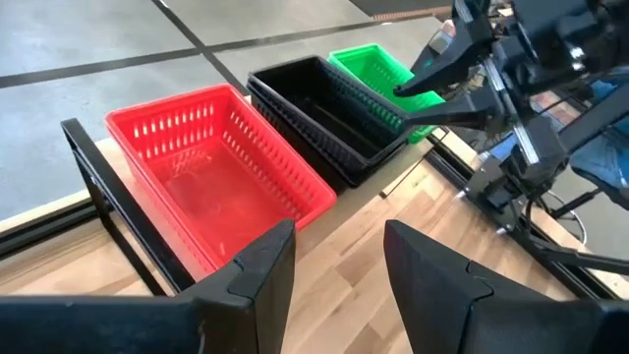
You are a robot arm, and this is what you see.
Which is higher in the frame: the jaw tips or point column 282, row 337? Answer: the jaw tips
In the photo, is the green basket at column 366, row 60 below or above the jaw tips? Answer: above
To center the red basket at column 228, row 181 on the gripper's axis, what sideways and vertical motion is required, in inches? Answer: left by 3.8 in / down by 2.0 in
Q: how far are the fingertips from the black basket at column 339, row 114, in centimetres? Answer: approx. 32.7 cm
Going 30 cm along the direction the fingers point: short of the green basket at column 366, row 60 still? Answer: yep
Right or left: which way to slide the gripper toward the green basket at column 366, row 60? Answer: right
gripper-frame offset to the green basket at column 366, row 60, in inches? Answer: right by 2.4 in / up by 2.4 in / forward by 16.1 in
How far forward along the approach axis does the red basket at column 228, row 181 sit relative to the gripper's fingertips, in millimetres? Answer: approx. 194 mm
